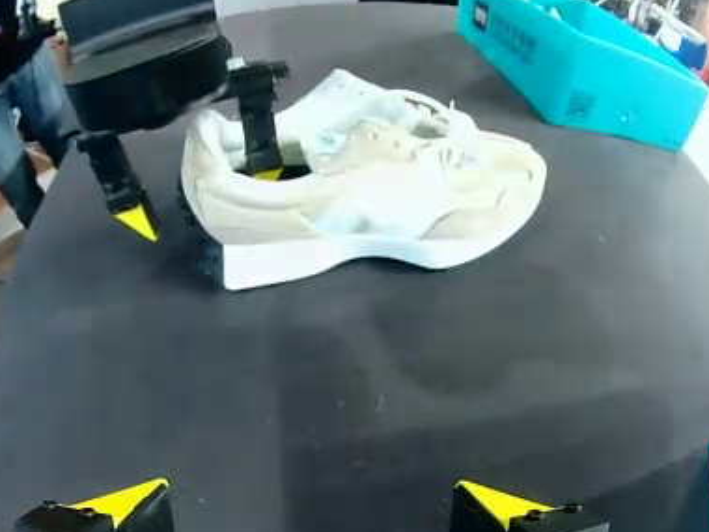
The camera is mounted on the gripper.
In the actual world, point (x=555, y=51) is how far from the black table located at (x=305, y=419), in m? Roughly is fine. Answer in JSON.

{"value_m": 0.51}

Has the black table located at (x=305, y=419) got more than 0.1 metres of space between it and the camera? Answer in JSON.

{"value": true}

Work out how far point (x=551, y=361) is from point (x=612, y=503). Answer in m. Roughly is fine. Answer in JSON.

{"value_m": 0.11}

